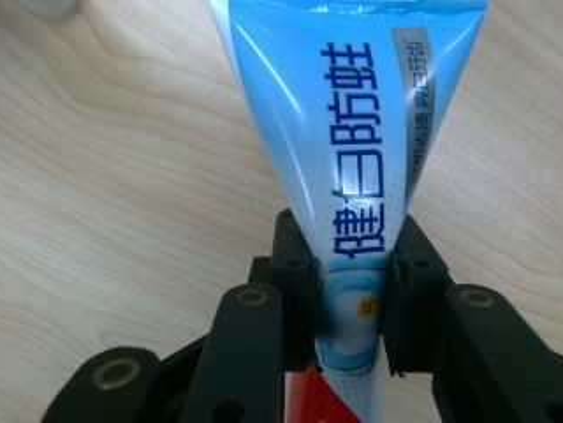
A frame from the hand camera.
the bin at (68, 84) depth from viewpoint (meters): Not found
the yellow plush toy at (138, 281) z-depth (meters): No yellow plush toy visible
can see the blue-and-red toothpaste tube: True
